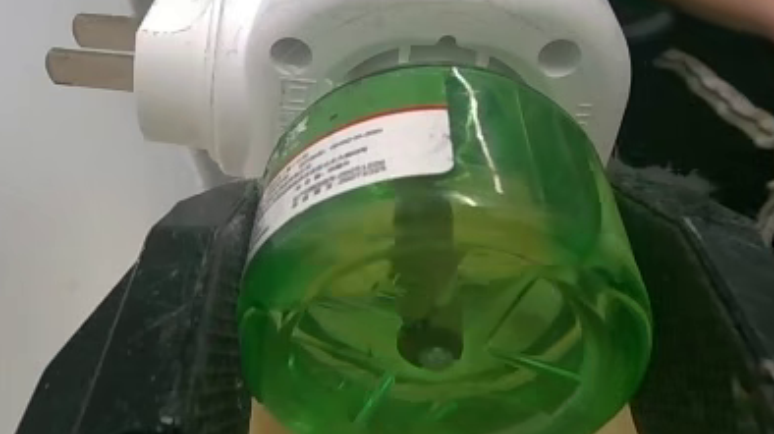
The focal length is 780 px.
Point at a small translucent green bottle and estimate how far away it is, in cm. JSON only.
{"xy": [444, 311], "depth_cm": 7.6}
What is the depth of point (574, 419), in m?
0.081
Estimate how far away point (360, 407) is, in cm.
8.2
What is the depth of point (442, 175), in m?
0.072
